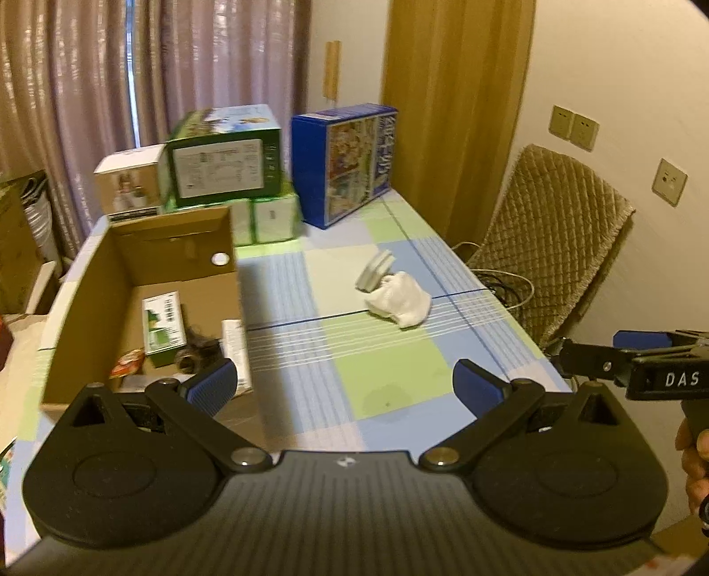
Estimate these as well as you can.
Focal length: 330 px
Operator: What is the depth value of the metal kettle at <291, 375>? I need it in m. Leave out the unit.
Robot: not in the image
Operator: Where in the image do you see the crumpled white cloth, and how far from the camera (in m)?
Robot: <401, 299>, 0.475m
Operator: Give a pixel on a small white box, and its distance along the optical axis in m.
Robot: <129, 184>, 0.494m
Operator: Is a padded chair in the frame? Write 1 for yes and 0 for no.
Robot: 1
